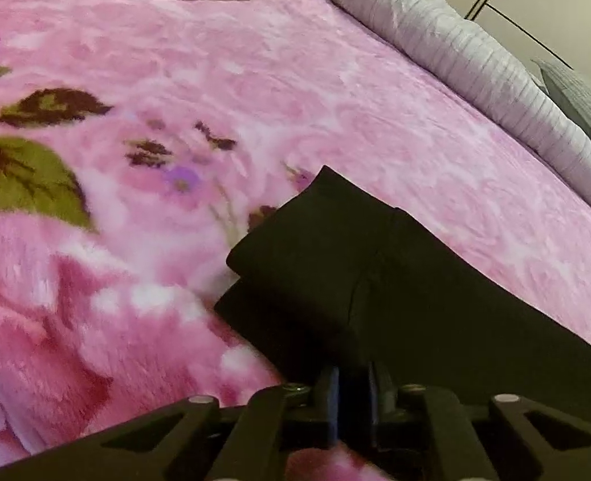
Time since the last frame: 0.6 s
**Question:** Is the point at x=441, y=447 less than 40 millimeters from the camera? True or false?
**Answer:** false

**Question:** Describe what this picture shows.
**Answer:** A black piece of cloth lies on a pink floral blanket, with dark gripper fingers at the bottom edge and a pale ribbed roll of material at the upper right.

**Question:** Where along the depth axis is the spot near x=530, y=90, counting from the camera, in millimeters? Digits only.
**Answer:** 693

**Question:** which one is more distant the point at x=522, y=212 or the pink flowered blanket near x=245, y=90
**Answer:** point at x=522, y=212

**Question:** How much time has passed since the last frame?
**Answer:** 0.6 s have passed since the last frame.

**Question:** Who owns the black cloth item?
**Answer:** I can't tell from the photo who owns it.

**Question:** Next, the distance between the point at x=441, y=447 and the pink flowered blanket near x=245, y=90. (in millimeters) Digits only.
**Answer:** 311

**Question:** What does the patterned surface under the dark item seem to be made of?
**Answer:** It seems to be made of a soft, fuzzy fabric.

